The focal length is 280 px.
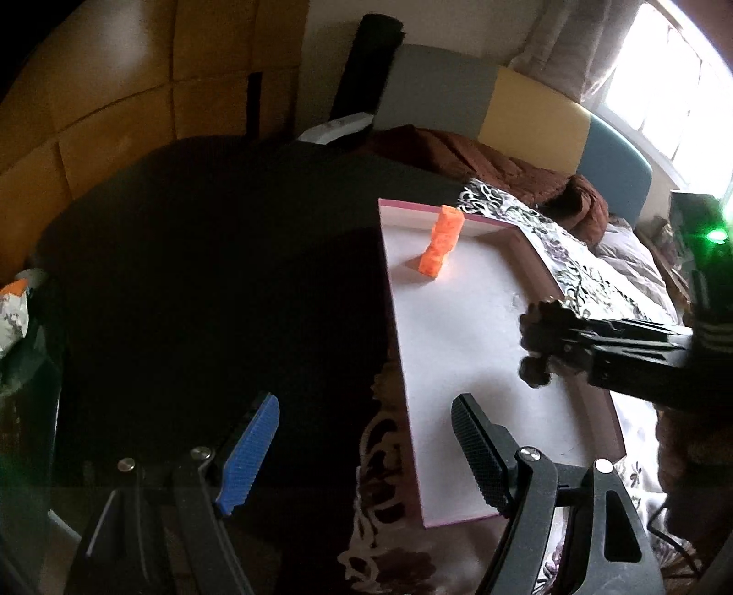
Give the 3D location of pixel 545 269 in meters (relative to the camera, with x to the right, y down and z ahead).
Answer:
(0.198, -0.056, 0.258)

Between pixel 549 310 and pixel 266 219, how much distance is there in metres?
0.281

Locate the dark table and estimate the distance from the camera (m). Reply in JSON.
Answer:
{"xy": [206, 274], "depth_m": 0.221}

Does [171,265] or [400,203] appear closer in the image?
[171,265]

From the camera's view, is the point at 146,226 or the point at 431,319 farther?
the point at 146,226

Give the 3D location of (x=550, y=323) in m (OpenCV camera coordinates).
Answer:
(0.119, 0.002, 0.152)

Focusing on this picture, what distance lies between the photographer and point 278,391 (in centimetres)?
16.9

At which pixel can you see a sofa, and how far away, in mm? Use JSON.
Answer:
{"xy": [527, 105], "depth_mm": 606}

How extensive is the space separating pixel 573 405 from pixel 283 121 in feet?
4.609

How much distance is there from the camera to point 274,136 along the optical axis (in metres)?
1.008

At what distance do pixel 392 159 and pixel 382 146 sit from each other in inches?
3.00

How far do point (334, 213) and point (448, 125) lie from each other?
0.761 m

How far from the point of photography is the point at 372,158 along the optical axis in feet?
1.455

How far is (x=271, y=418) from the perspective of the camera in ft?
0.341

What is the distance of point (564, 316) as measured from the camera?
145 mm

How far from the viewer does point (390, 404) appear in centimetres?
17.1

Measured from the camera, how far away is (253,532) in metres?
0.114

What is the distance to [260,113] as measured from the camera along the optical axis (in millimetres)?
838

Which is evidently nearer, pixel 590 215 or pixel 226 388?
pixel 226 388
